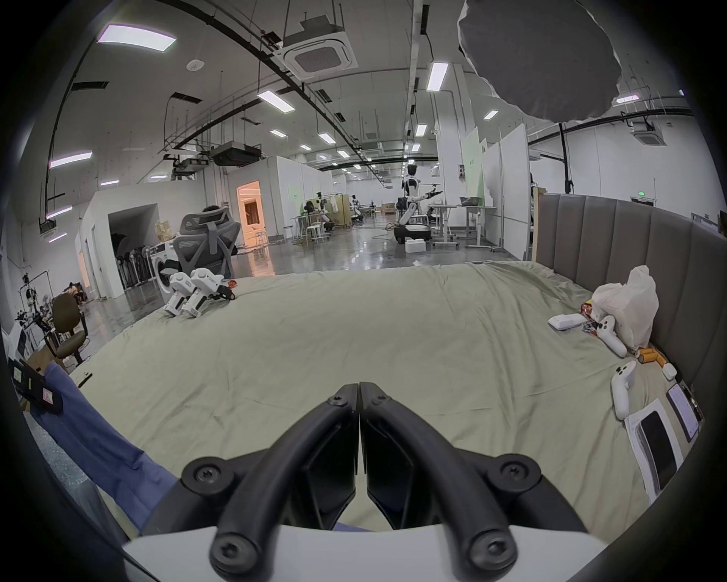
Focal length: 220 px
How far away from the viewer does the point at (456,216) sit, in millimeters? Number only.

4781

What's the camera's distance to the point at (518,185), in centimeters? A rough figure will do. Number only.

204

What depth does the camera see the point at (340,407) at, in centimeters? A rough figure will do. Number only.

8

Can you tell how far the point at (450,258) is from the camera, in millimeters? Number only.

2824

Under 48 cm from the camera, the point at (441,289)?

nope

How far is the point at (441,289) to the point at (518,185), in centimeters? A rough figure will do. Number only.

253

